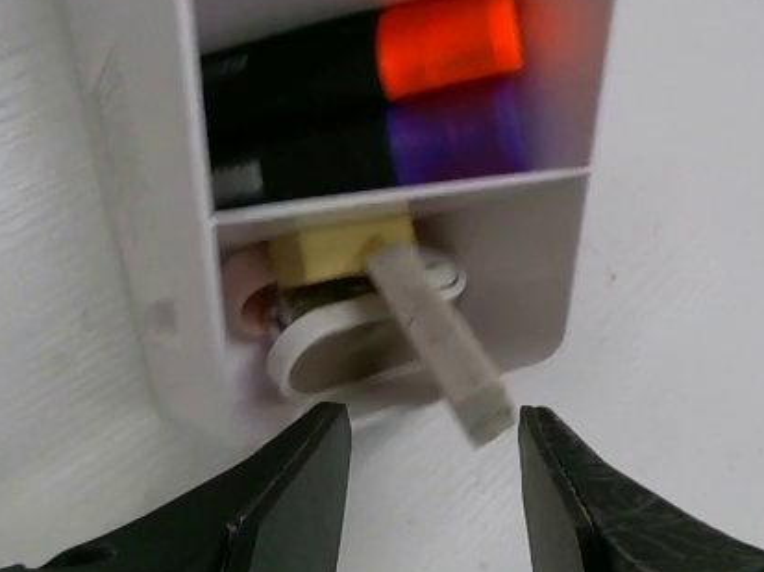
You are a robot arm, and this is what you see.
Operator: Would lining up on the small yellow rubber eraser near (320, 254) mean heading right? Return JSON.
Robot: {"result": false}
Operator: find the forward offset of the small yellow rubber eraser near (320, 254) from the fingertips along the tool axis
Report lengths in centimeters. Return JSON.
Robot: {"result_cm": 4.6}
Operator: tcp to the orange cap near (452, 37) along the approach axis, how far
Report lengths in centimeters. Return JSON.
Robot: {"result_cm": 7.7}
